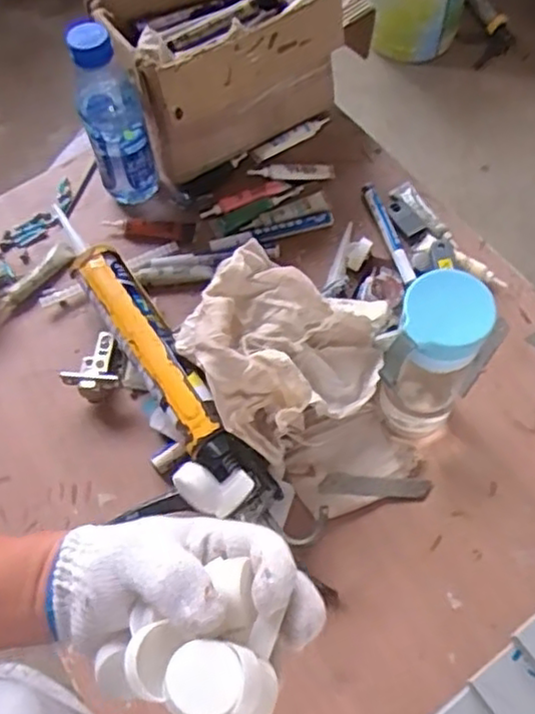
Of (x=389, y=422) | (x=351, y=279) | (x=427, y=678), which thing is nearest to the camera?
(x=427, y=678)

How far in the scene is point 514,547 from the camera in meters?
0.613

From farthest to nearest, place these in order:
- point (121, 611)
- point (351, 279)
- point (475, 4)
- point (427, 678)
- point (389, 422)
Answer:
1. point (475, 4)
2. point (351, 279)
3. point (389, 422)
4. point (427, 678)
5. point (121, 611)

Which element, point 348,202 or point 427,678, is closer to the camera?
point 427,678

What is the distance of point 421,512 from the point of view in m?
0.632

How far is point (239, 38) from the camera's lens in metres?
0.698

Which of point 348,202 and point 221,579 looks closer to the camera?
point 221,579

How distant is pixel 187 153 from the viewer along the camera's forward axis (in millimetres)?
805

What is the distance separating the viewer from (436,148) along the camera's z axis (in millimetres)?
1877

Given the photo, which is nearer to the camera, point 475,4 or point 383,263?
point 383,263

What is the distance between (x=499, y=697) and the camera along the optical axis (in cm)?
48.2

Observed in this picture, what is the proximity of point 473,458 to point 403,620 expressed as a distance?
0.169 meters

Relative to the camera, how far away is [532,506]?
2.071 ft

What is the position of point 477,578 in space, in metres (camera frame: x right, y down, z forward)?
(0.188, 0.198, 0.601)

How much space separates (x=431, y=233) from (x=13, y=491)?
0.523 m

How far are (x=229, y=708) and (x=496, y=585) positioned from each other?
360 millimetres

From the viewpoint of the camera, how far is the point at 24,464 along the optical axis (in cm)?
68.3

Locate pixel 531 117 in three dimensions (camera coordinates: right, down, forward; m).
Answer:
(0.766, -0.694, 1.948)

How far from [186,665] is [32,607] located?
0.116m

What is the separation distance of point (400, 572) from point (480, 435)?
0.523 ft

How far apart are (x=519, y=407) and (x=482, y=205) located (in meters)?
1.276

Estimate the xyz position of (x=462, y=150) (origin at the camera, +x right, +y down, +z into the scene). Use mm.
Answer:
(541, -572, 1869)

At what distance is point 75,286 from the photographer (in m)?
0.771
